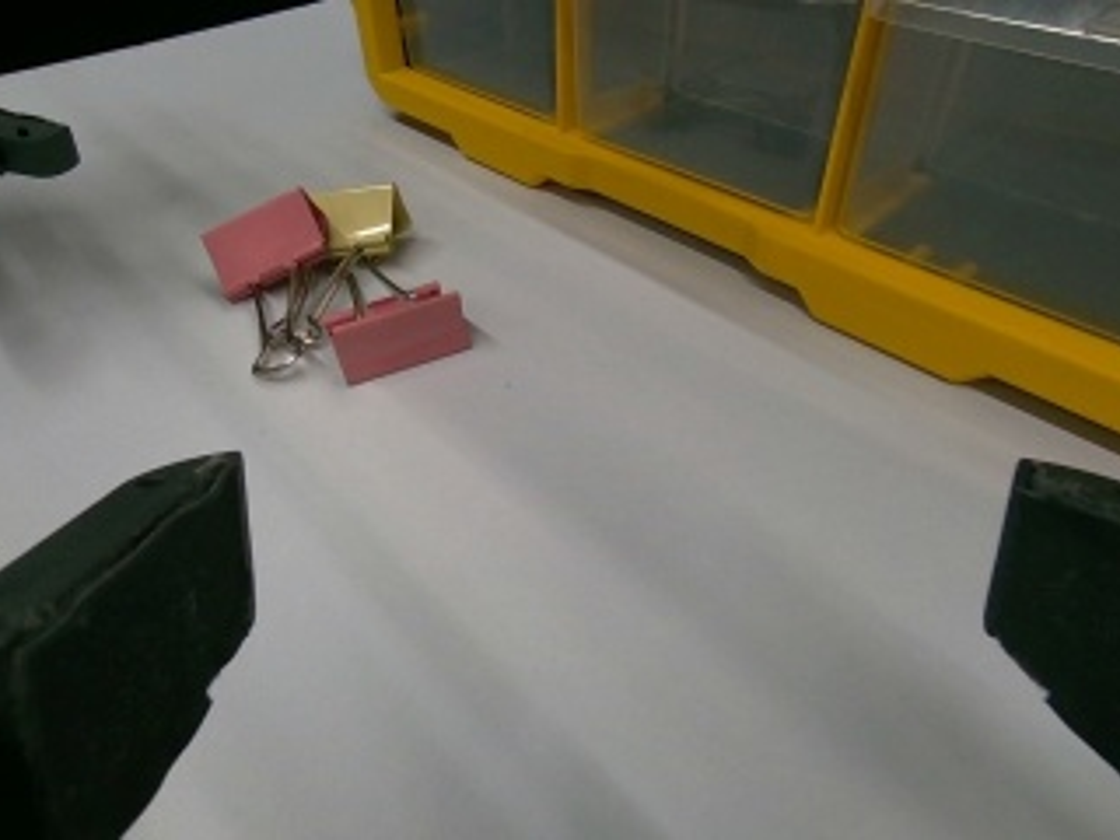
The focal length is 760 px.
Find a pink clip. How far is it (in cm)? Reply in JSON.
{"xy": [411, 327], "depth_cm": 24.0}
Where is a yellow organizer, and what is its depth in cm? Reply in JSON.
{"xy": [988, 166], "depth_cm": 20.4}
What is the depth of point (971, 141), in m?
0.20
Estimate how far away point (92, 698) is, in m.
0.06
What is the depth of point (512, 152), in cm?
33.2
